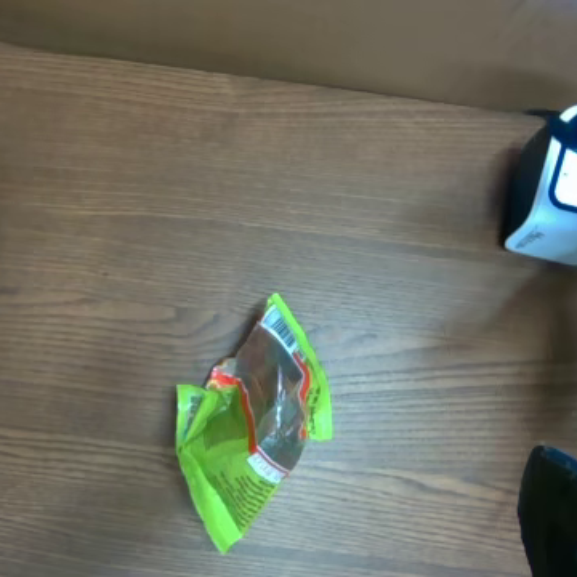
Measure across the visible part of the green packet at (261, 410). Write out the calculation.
Actual span ≈ 14.7 cm
Edges: (188, 482), (317, 357)
Span in the image = sqrt((317 - 188)^2 + (482 - 357)^2) = 180 px
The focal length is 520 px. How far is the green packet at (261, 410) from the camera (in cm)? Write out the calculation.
Distance = focal length * actual span / span in the image = 520 * 14.7 / 180 = 42.5 cm
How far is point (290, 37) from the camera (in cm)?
49.6
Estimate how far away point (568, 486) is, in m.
0.078
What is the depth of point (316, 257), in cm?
50.1
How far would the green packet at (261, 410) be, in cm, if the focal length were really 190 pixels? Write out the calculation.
Distance = focal length * actual span / span in the image = 190 * 14.7 / 180 = 15.5 cm
